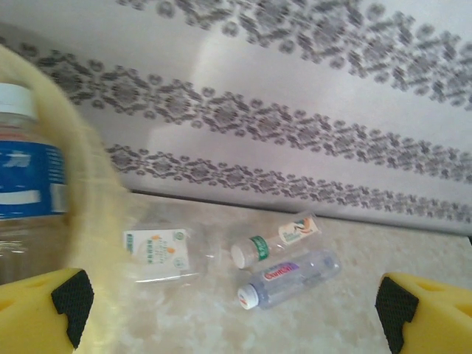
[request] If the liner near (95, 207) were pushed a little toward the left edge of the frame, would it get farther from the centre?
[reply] Yes.
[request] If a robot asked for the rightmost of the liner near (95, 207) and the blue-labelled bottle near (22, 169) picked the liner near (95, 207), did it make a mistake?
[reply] No.
